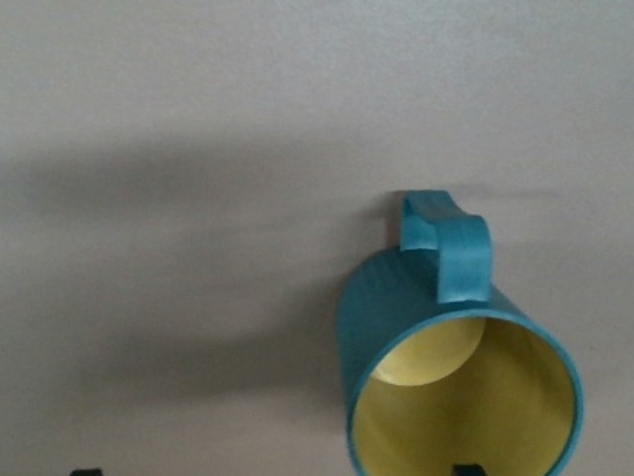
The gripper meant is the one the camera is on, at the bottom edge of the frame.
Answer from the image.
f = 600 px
Which direction, left or right, aligns the end effector with the cup?
right
For the handle, what's the left/right correction for the gripper in inches?
right 1.9 inches
If the hand keeps moving straight where it points, how far until the fingertips are level with the cup in inches?
4.8 inches
So how far away from us is the handle in this picture in inches?
7.7 inches
camera view, up or down, to get the fingers pointed at the handle
up
